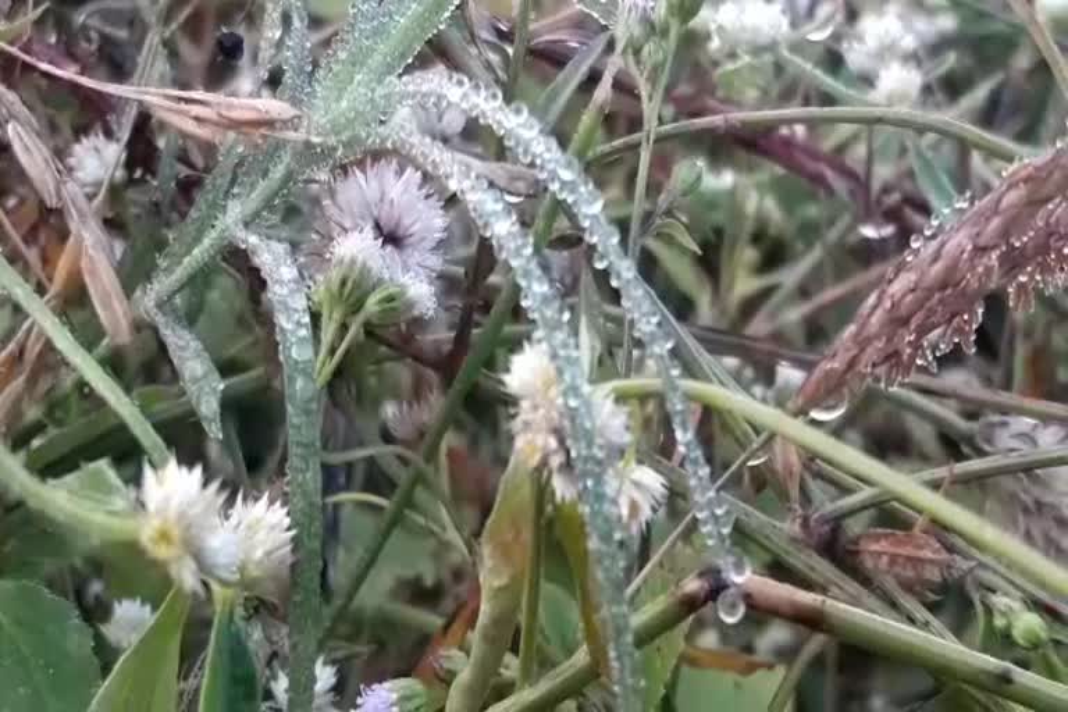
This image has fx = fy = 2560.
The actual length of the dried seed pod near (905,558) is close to 1.1 cm.
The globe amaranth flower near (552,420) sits 20.2 cm from the camera.
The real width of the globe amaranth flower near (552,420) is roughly 0.8 cm.
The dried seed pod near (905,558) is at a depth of 23.7 cm.
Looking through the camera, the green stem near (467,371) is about 23.7 cm away.
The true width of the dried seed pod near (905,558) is 0.5 cm.
